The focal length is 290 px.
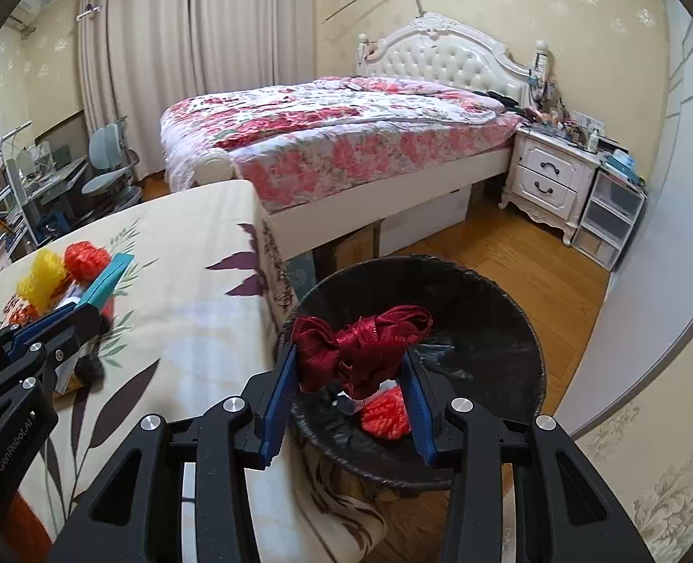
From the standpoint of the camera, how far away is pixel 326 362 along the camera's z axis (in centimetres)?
11.3

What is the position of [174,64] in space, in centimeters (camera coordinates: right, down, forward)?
(-165.8, -207.1, 178.8)

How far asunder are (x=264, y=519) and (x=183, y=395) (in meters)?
0.098

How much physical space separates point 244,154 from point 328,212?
0.346m

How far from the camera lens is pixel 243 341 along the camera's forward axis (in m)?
0.203

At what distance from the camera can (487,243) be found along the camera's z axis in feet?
4.553

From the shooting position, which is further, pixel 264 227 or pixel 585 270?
pixel 585 270

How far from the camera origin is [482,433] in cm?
6.3

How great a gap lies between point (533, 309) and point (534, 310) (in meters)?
0.011

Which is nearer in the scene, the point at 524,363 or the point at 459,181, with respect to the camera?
the point at 524,363

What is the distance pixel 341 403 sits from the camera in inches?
11.51

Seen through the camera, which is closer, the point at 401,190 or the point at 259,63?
the point at 401,190

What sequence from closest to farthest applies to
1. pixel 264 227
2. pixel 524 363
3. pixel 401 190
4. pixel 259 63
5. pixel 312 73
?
pixel 524 363, pixel 264 227, pixel 401 190, pixel 259 63, pixel 312 73

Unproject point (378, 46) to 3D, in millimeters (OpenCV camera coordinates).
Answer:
(308, -2320, 2138)

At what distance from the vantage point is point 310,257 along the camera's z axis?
1015 millimetres

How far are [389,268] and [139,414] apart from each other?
0.325 m

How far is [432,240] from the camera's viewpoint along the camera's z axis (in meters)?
1.412

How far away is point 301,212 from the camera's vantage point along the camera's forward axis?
84.0 centimetres

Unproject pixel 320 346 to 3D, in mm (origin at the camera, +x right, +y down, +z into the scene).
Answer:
(-11, 27, 118)

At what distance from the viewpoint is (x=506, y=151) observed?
1.404 metres

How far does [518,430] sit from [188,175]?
77.4 cm

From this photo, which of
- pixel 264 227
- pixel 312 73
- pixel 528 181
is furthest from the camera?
pixel 312 73

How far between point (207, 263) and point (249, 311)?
0.276 ft
